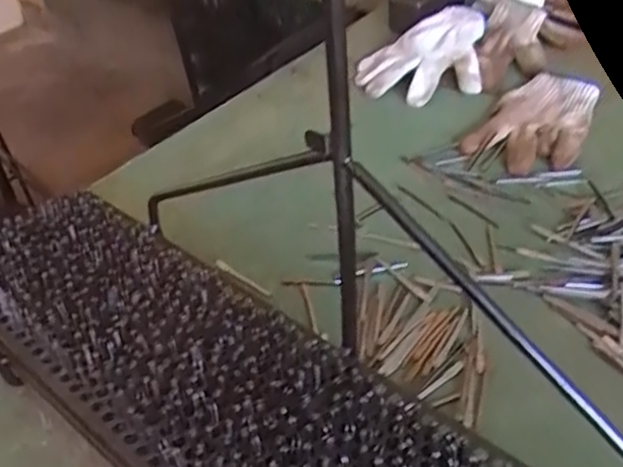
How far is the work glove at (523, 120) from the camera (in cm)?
72.3
